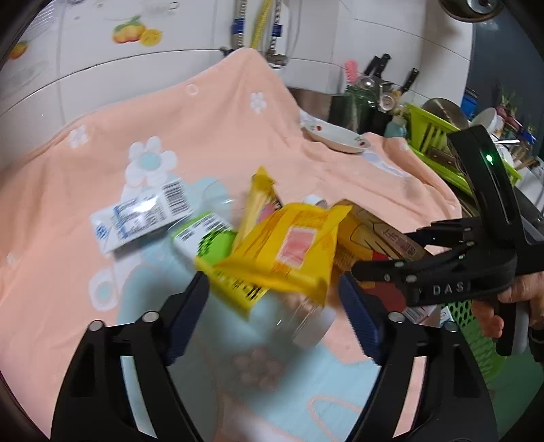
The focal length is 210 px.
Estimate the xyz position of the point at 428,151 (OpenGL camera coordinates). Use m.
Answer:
(0.397, 0.174, -0.409)

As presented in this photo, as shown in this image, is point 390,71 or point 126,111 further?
point 390,71

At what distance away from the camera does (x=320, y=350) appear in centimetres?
15.2

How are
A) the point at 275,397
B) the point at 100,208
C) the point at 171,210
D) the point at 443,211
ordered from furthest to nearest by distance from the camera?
the point at 443,211 > the point at 100,208 > the point at 171,210 > the point at 275,397

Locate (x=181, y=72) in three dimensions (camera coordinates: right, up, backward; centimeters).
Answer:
(-18.3, 29.0, -30.9)

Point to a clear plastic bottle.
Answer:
(289, 326)

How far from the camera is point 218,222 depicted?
0.630 ft

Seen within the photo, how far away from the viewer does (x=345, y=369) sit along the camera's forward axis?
138 mm

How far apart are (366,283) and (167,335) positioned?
0.489 feet

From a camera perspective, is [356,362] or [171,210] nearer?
[356,362]

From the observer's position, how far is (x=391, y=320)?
0.221 ft

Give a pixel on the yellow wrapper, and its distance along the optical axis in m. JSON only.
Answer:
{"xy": [282, 252], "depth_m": 0.139}

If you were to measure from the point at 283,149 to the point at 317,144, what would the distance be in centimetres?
8.6

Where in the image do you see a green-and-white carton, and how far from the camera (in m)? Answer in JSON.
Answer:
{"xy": [207, 238], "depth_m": 0.176}

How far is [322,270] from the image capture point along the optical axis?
137 mm

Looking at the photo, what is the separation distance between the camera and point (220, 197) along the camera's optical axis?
295mm

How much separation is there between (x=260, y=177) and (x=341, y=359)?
0.17 m

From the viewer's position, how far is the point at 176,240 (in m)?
0.17

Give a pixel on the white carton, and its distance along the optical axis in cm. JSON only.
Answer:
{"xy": [143, 214], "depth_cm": 17.1}

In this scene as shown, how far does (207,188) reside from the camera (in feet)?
1.01

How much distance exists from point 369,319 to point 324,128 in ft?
1.93
